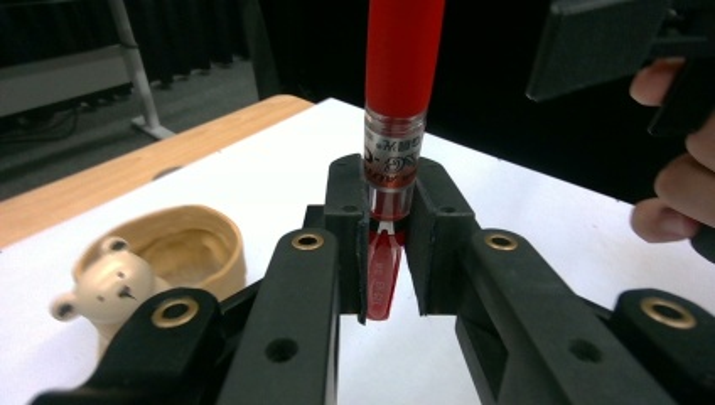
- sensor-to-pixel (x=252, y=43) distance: 1380 millimetres
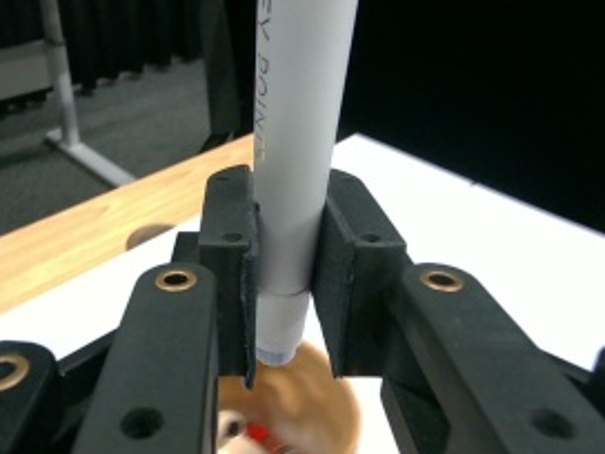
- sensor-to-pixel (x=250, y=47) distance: 1301 millimetres
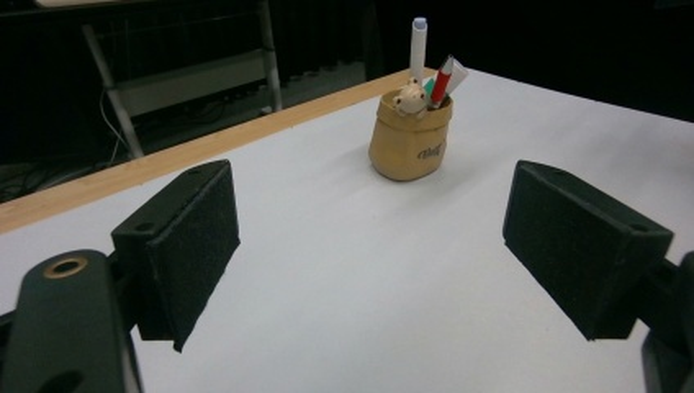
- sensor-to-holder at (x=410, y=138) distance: 351 millimetres
